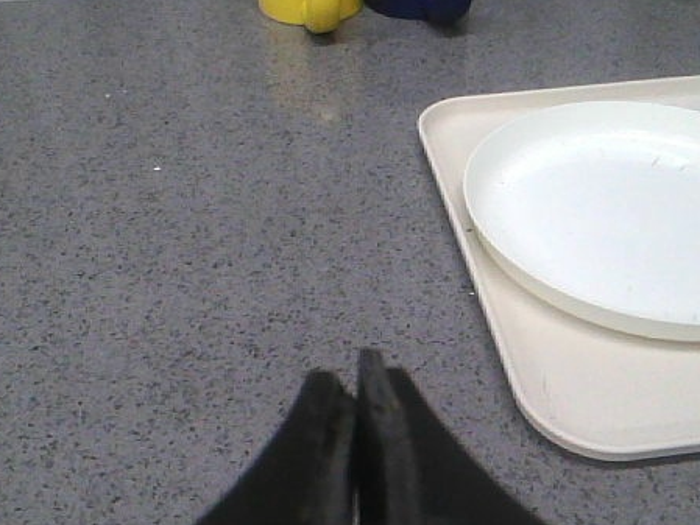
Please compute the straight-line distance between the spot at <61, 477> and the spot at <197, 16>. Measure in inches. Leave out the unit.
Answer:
16.9
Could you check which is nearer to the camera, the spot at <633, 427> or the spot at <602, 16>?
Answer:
spot at <633, 427>
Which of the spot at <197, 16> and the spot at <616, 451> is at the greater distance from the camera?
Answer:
spot at <197, 16>
